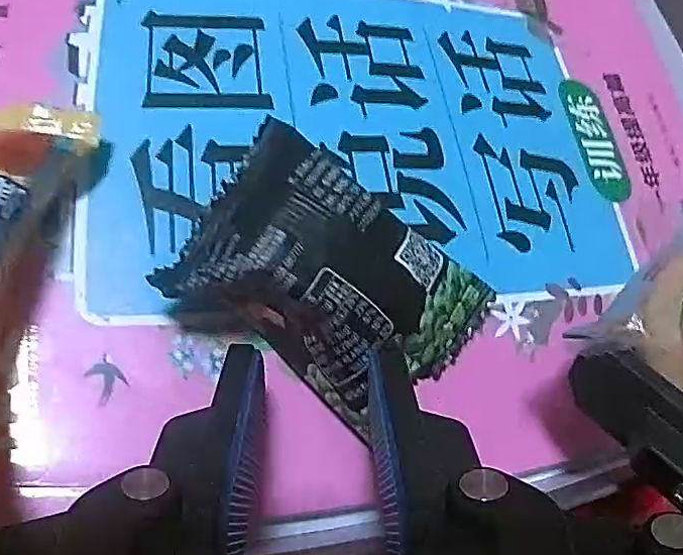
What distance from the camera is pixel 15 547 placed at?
0.233 feet

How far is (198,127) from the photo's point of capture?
0.536 ft

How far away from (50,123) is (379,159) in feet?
0.30

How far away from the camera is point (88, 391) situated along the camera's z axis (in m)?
0.13

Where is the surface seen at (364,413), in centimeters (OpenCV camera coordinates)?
(0.5, 3.0, 13.5)

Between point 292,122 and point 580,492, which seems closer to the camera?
point 580,492

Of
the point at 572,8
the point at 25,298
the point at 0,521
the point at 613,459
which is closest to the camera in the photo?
the point at 0,521

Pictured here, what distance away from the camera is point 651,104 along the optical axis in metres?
0.22

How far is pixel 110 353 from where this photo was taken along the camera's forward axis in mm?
135

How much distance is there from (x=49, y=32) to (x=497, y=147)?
143 mm

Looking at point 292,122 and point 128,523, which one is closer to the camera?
point 128,523

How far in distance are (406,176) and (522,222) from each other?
0.04 meters

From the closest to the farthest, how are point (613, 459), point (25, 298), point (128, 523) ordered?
1. point (128, 523)
2. point (25, 298)
3. point (613, 459)

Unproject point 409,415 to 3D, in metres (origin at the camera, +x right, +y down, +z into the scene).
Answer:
(0.011, 0.023, 0.101)

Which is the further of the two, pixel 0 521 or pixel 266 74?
pixel 266 74

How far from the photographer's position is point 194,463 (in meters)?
0.09

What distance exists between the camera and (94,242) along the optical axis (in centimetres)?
14.4

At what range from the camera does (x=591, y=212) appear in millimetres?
192

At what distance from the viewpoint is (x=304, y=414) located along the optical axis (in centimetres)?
14.3

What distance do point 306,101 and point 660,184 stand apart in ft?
0.44

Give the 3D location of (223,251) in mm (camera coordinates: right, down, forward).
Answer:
(-24, -5, 126)

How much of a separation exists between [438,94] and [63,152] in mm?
116

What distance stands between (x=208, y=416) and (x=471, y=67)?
15.3cm
